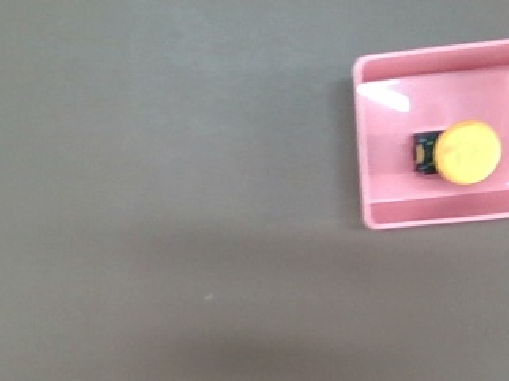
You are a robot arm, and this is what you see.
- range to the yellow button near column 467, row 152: 15in.
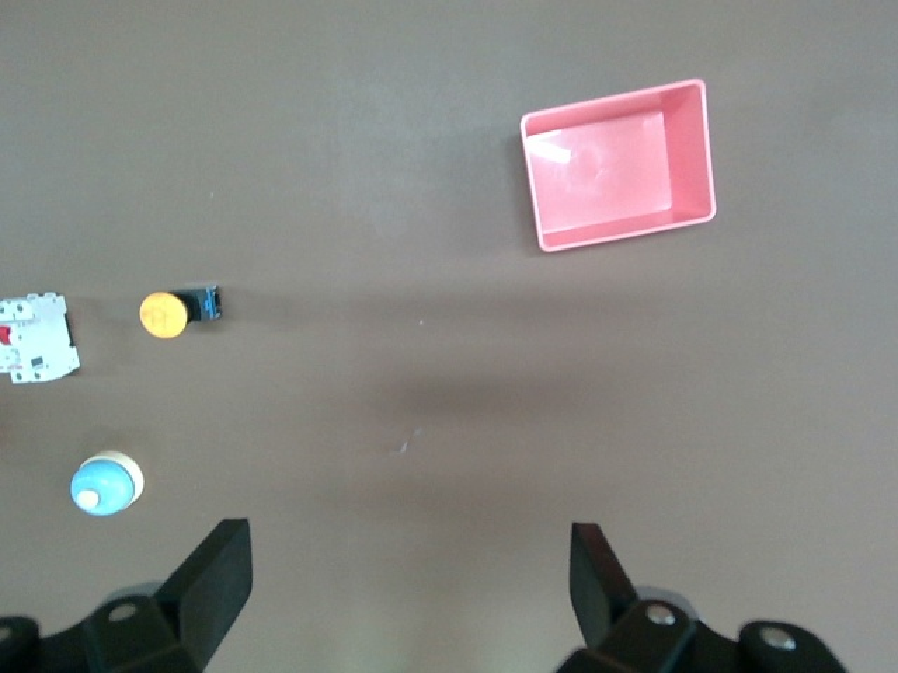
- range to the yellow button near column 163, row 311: 18in.
